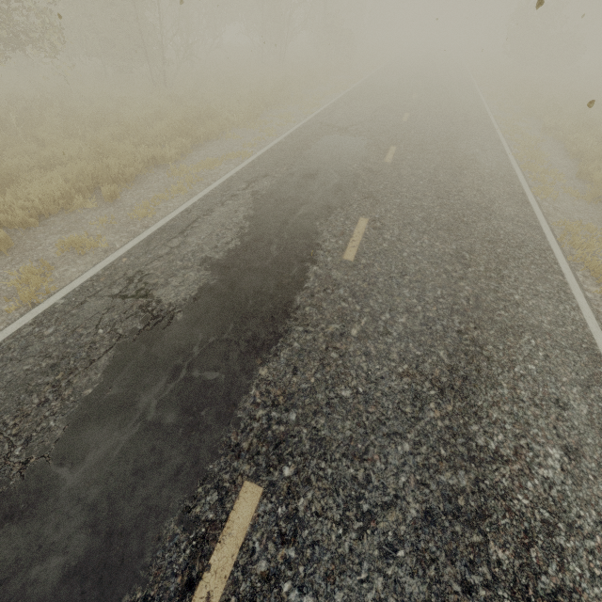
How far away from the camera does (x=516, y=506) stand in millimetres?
2572

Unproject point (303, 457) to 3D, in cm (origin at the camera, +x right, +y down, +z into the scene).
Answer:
(2, 142, 273)

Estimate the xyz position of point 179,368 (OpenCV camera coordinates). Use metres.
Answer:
(-1.36, 0.75, 3.36)

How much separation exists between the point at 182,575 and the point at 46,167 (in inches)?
380

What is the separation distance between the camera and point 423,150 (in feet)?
30.5

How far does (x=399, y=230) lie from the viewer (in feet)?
18.8

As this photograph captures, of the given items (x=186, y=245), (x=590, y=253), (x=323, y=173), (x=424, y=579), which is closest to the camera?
(x=424, y=579)

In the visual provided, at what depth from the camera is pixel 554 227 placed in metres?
6.61

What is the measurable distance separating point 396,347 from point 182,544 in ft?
9.21

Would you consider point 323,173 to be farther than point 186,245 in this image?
Yes

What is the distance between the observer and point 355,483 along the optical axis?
2.60m

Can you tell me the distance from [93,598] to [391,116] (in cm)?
1499

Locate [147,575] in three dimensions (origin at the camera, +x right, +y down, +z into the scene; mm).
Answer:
(-1085, 1934, 2123)

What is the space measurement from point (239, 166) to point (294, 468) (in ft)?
24.9

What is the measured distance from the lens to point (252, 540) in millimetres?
2285

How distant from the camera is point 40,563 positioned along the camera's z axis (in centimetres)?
215

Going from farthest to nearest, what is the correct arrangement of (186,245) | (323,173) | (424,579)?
1. (323,173)
2. (186,245)
3. (424,579)

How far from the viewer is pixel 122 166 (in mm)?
7273

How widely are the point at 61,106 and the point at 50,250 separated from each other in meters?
9.38

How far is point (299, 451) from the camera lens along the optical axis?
276cm

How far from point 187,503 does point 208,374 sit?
3.96ft

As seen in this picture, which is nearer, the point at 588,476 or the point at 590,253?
the point at 588,476
